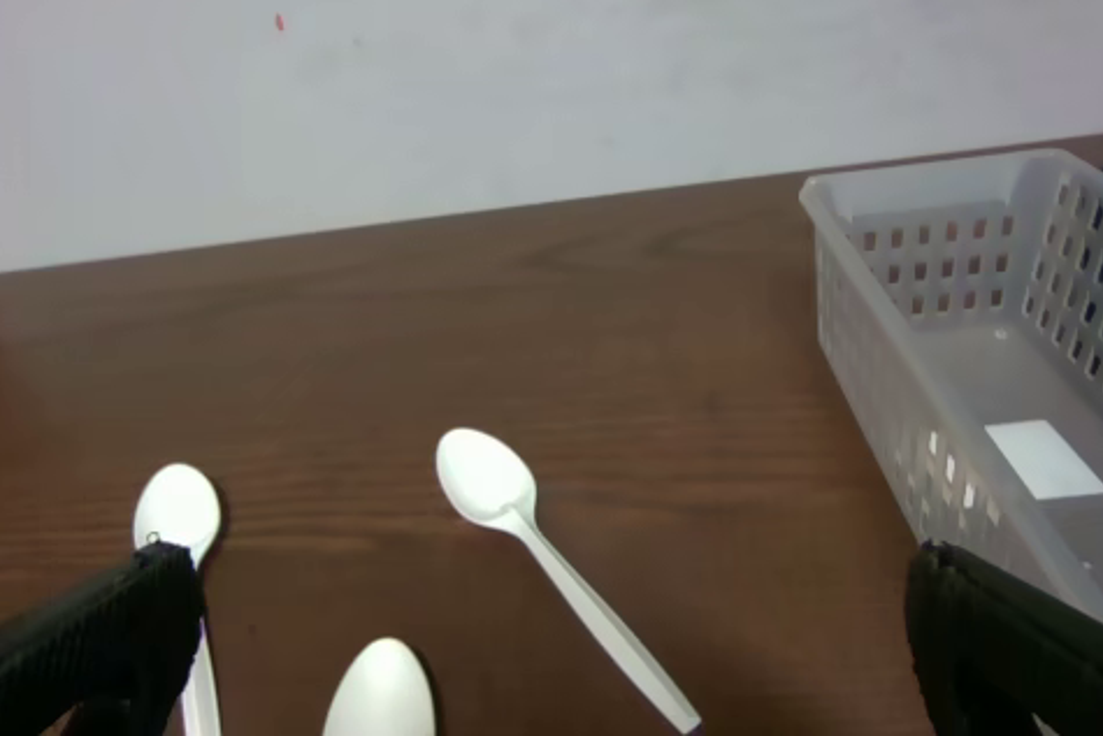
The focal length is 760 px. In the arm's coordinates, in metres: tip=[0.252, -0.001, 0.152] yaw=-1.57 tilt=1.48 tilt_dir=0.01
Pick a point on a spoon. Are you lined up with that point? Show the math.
Spoon: at (381, 690)
Going straight down, the gripper lands: below the picture
Offset right in the picture ~ -0.075 m
Offset up in the picture ~ 0.090 m
Picture right, in the arm's axes = (cos(yaw), sin(yaw)) = (cos(-1.57), sin(-1.57)) = (0.001, -1.000)
Picture up, in the arm's axes = (-sin(yaw), cos(yaw)) = (1.000, 0.001)
Move = offset right * picture right + offset up * picture up = -0.075 * (0.001, -1.000) + 0.090 * (1.000, 0.001) = (0.090, 0.075) m
New position = tip + move = (0.252, -0.001) + (0.090, 0.075) = (0.342, 0.074) m
Distance to move = sqrt(0.090**2 + 0.075**2) = 0.117 m
Lined up (within 0.02 m)? 0.117 >= 0.02, so no
